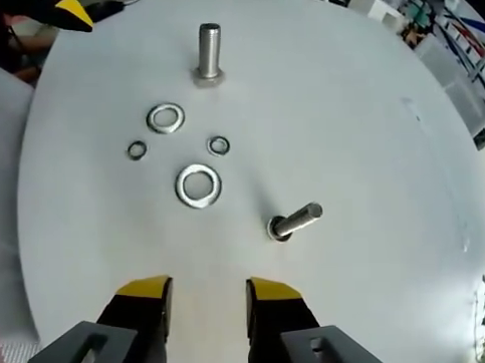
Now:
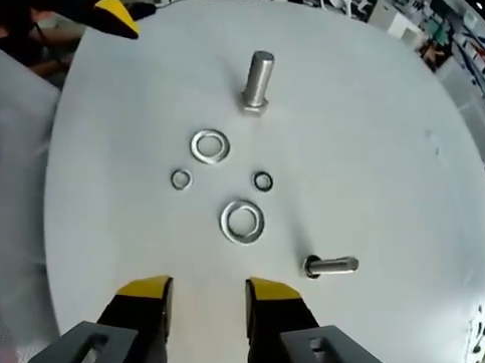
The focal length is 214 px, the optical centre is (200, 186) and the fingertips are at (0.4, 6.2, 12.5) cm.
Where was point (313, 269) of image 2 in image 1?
[279, 229]
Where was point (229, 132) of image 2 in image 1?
[185, 104]
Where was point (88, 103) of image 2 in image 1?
[58, 96]
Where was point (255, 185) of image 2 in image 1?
[211, 150]
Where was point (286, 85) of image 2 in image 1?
[245, 59]
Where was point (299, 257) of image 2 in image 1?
[262, 216]
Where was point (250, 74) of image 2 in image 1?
[200, 46]
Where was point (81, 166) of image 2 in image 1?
[50, 153]
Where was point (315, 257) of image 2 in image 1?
[281, 217]
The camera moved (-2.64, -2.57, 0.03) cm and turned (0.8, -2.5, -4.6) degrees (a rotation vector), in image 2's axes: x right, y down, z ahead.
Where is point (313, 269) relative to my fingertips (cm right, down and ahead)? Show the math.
Match in image 1: (279, 229)
Lens distortion: too large to triangulate
Depth by eye ~ 13.1 cm
Right of the camera ~ 8.3 cm
Down from the camera ~ 6.0 cm
Offset = (right, down, depth) - fingertips = (8.3, 6.0, 13.1) - (0.4, 6.2, 12.5) = (7.9, -0.2, 0.6) cm
Would the fingertips close on that exact spot? no
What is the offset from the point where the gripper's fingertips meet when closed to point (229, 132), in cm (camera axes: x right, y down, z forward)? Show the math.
Match in image 1: (185, 104)
Lens distortion: small
Without the rotation = (185, 104) rotated by (-0.8, 2.5, 4.6) degrees = (201, 107)
Shift in x = 201 - 229 = -28 px
Pixels from centre = 201 - 200 = 1 px
Depth = (focal length * move right - pixels from centre * move ahead) / shift = (214 * (-2.64) - 1 * 0.03) / (-28) = (-564.96 - 0.03) / (-28) = -564.99 / (-28) = 20.2 cm
Right of the camera ~ 2.9 cm
Down from the camera ~ -5.2 cm
Offset = (right, down, depth) - fingertips = (2.9, -5.2, 20.2) - (0.4, 6.2, 12.5) = (2.5, -11.4, 7.7) cm
Would the fingertips close on that exact spot? no
